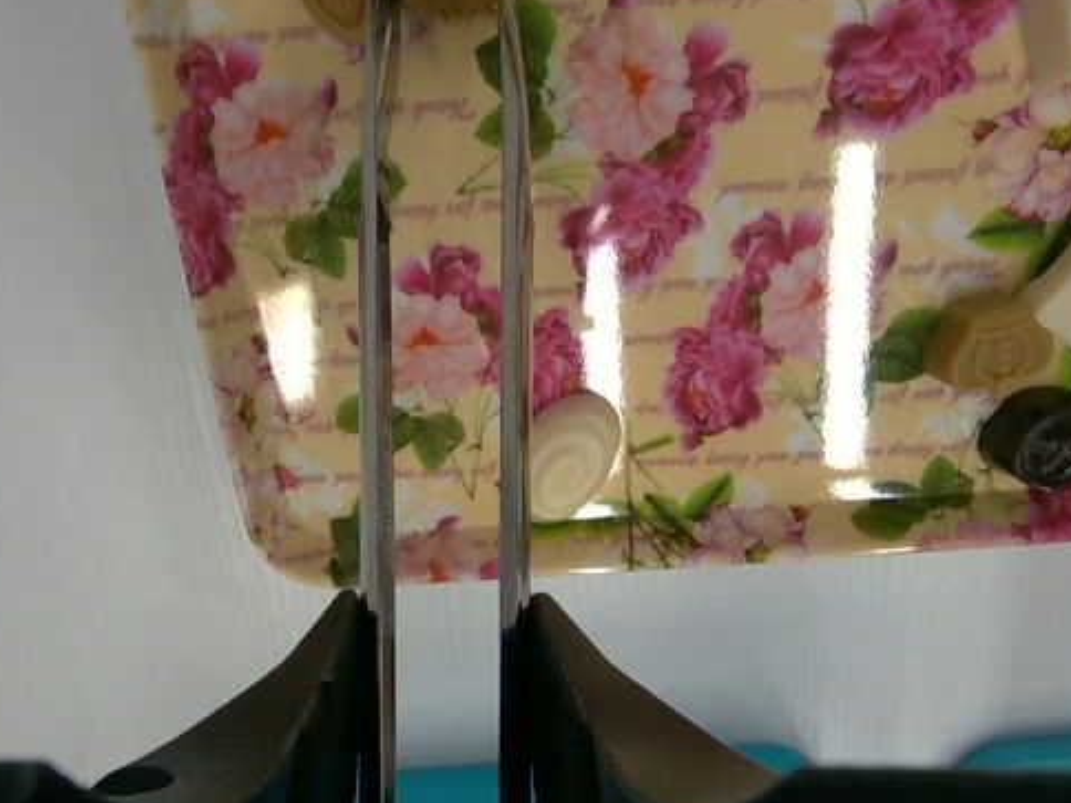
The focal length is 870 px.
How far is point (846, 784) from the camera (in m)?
0.034
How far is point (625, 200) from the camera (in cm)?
22.1
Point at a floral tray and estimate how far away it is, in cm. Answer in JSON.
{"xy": [788, 162], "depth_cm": 21.5}
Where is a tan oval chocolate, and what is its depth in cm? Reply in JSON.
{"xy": [990, 343], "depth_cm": 21.7}
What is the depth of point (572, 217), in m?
0.224
